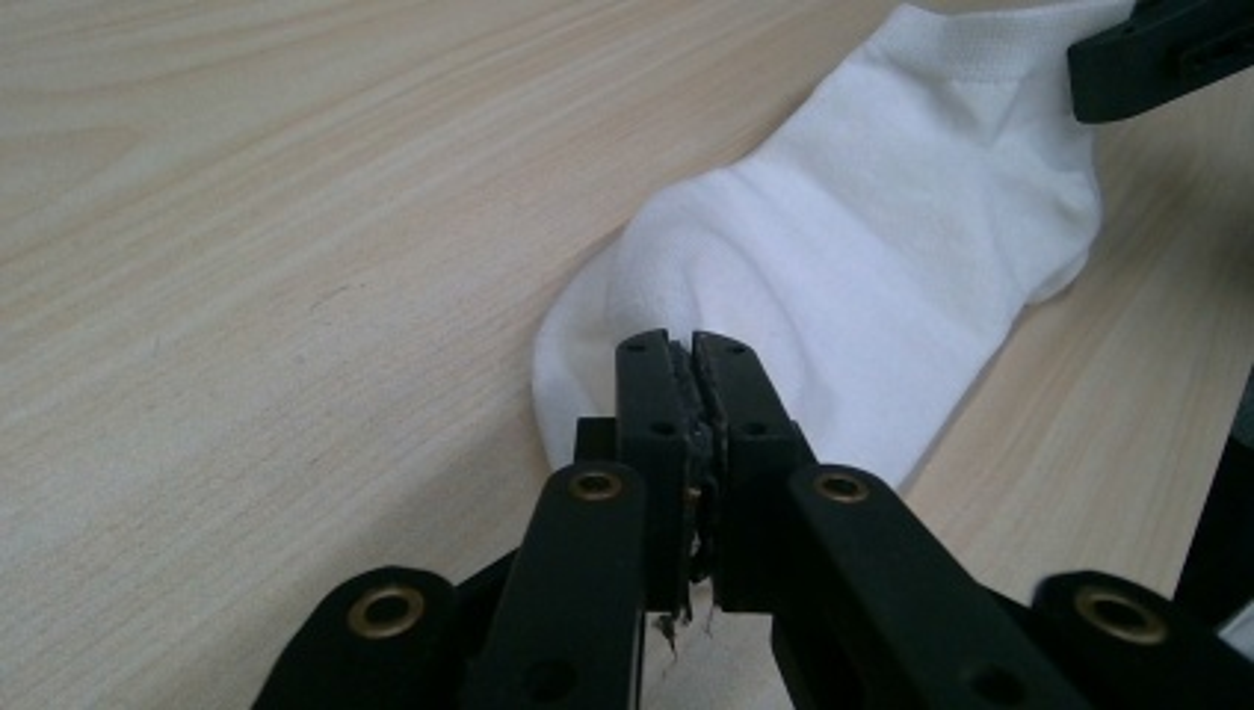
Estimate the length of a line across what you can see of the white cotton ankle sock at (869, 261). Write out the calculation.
Actual span ≈ 8.1 cm
Endpoints: (759, 151), (978, 370)
Span in pixels = sqrt((978 - 759)^2 + (370 - 151)^2) = 310 px
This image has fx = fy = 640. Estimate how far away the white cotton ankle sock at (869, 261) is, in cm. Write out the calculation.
Distance = focal length * actual span / span in pixels = 640 * 8.1 / 310 = 16.7 cm
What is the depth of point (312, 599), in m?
0.109
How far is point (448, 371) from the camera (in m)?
0.134
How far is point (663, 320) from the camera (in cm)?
10.9
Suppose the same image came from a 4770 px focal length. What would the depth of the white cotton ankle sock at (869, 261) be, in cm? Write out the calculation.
Distance = focal length * actual span / span in pixels = 4770 * 8.1 / 310 = 124.6 cm
